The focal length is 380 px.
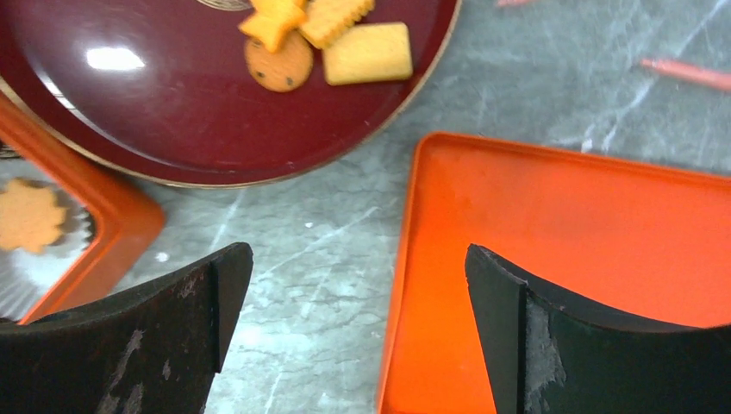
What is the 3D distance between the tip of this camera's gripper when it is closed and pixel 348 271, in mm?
107

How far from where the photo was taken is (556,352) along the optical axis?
76 millimetres

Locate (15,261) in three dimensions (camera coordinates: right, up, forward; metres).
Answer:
(-0.228, -0.036, 0.237)

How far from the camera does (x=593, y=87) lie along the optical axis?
0.860 ft

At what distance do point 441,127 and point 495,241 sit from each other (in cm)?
8.7

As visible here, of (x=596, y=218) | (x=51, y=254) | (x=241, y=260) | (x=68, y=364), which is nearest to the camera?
(x=68, y=364)

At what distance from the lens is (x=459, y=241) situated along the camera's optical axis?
257 mm

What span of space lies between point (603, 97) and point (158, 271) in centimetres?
32.8

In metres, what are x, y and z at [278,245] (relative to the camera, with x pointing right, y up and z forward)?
(-0.062, -0.027, 0.249)

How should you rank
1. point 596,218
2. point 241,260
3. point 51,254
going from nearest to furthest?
1. point 241,260
2. point 51,254
3. point 596,218

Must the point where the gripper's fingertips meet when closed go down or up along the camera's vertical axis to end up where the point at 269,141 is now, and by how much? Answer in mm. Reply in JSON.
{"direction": "up", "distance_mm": 60}

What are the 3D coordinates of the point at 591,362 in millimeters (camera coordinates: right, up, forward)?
(38, -27, 64)

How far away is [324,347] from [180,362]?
168 millimetres

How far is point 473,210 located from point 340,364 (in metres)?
0.139

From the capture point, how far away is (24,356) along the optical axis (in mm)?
53

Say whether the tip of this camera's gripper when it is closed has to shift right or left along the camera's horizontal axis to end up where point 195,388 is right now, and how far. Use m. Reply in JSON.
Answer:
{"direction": "left", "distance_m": 0.043}

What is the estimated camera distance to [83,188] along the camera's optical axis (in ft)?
0.618

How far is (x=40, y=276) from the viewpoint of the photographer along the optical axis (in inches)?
9.38

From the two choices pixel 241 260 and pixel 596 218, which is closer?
pixel 241 260

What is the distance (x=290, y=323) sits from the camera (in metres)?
0.251

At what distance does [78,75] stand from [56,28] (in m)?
0.031

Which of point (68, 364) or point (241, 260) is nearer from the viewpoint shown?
point (68, 364)

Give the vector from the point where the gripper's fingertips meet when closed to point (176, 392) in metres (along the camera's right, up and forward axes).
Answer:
(-0.044, -0.029, -0.056)

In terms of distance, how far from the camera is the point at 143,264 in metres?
0.243

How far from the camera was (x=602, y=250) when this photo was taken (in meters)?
0.265

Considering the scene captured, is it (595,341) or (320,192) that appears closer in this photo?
(595,341)

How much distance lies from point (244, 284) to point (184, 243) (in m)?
0.125
